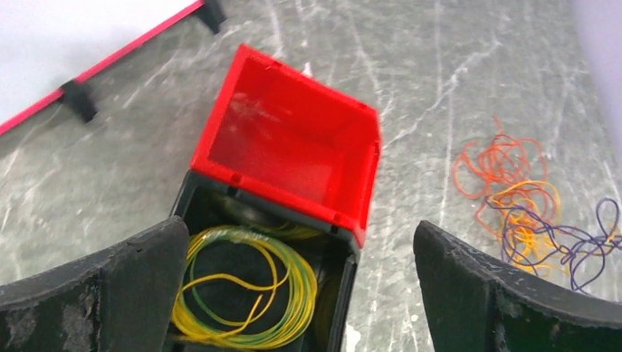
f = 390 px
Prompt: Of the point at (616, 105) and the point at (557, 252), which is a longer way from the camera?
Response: The point at (616, 105)

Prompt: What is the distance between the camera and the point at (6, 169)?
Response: Approx. 30.1 cm

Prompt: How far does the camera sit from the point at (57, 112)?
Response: Approx. 32.6 cm

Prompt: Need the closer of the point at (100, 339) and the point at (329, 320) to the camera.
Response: The point at (100, 339)

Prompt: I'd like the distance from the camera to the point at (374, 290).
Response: Approx. 41.0 cm

